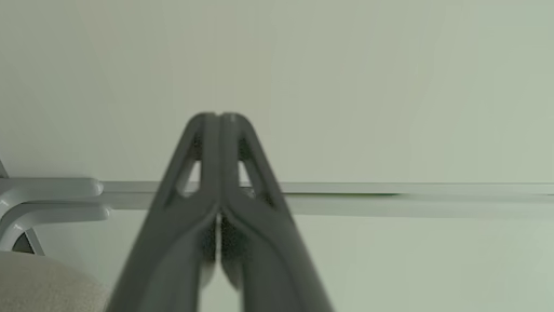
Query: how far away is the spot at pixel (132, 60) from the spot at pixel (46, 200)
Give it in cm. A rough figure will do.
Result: About 34 centimetres.
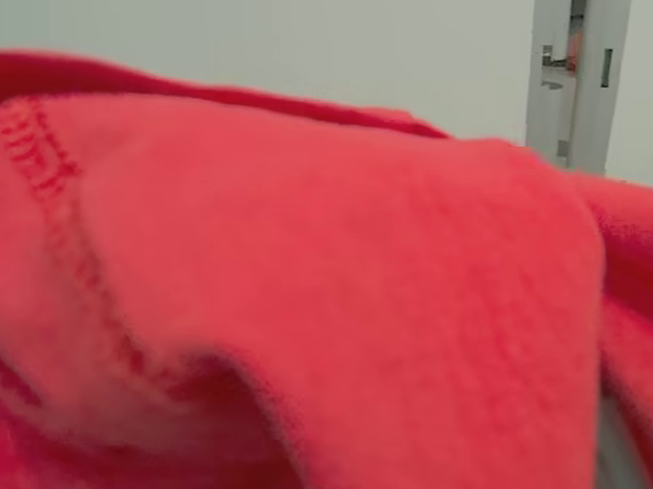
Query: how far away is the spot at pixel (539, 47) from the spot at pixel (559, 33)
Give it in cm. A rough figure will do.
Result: About 2 centimetres.
